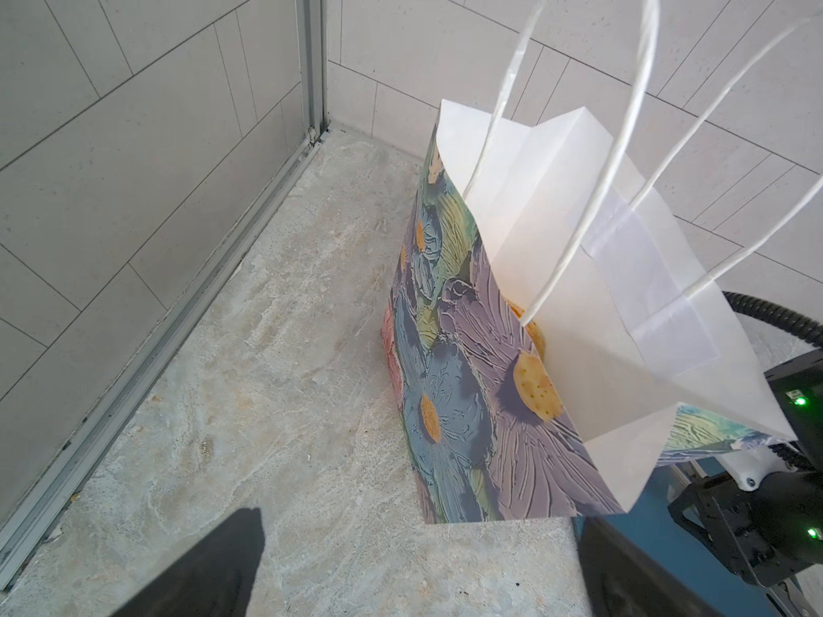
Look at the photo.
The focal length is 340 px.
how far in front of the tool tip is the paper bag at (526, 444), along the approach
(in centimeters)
5.4cm
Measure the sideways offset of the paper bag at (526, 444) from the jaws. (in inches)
right by 1.9in
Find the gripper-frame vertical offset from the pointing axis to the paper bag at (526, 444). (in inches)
down by 1.0in
